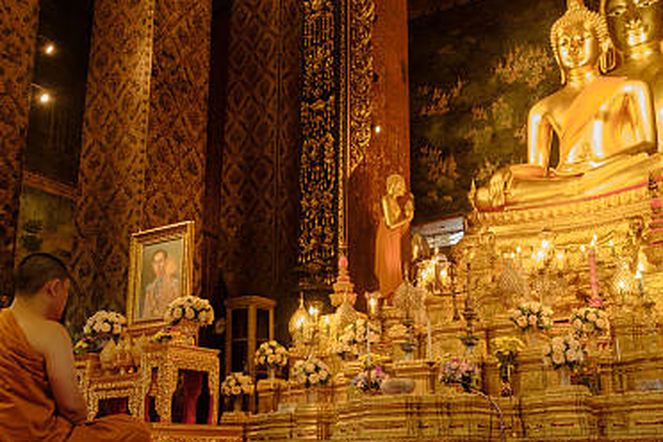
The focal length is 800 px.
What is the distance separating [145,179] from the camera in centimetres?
706

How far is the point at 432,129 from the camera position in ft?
39.8

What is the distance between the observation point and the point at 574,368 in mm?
4718

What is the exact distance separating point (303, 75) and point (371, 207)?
1.49 metres

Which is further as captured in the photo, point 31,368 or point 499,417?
point 499,417

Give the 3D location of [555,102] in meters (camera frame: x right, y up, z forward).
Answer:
(2.43, 1.29, 8.59)

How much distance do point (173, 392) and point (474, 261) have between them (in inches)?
114

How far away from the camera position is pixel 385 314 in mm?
6511

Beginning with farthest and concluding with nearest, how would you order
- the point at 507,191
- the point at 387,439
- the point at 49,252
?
the point at 49,252
the point at 507,191
the point at 387,439

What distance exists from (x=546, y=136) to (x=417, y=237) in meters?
2.85

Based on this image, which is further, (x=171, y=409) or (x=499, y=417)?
(x=171, y=409)

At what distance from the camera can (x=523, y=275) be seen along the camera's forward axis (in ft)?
20.4

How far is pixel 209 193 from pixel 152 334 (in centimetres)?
268

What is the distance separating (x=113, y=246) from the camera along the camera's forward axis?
7092mm

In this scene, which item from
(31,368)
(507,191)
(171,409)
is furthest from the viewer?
(507,191)

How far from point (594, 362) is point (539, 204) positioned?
2.42 m

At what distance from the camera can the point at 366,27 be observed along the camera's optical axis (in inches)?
317

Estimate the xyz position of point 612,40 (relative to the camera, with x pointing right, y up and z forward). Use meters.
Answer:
(3.23, 2.08, 9.05)

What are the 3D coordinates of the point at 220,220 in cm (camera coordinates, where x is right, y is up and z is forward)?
(-115, 1, 831)

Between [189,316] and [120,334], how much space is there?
0.69 meters

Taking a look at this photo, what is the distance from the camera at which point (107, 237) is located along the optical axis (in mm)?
7167

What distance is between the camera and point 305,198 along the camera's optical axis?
25.2 ft

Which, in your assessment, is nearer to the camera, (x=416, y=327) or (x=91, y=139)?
(x=416, y=327)
